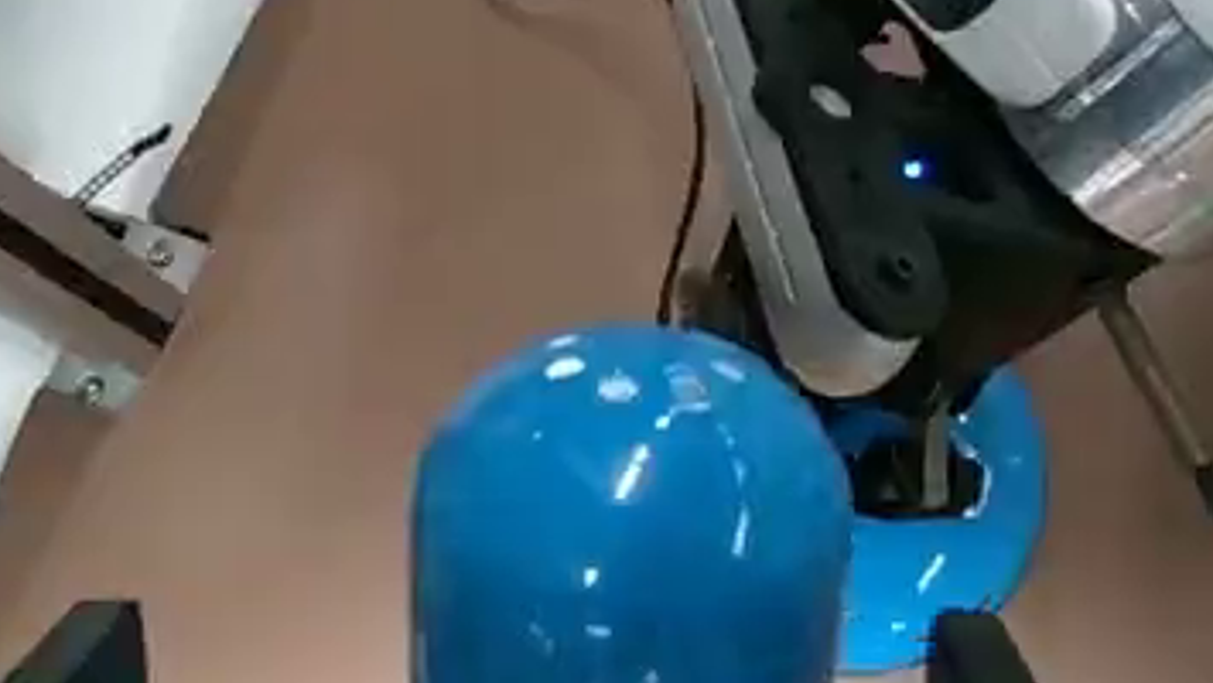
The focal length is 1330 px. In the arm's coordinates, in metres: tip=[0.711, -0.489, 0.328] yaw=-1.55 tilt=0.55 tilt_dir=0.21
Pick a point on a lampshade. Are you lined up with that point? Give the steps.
Lampshade: at (627, 606)
Where the gripper would land: (544, 625)
Gap right in the picture ≈ 0.012 m
Gap up in the picture ≈ 0.000 m
Picture right, in the arm's axes = (cos(yaw), sin(yaw)) = (cos(-1.55), sin(-1.55)) = (0.021, -1.000)
Picture up, in the arm's axes = (-sin(yaw), cos(yaw)) = (1.000, 0.021)
Move = gap right × picture right + gap up × picture up = 0.012 × (0.021, -1.000) + 0.000 × (1.000, 0.021) = (0.000, -0.012) m
Goal = tip + move = (0.711, -0.489) + (0.000, -0.012) = (0.711, -0.501) m
Distance to move = √(0.000² + (-0.012)²) = 0.012 m
Lined up (within 0.02 m)? 0.012 < 0.02, so yes
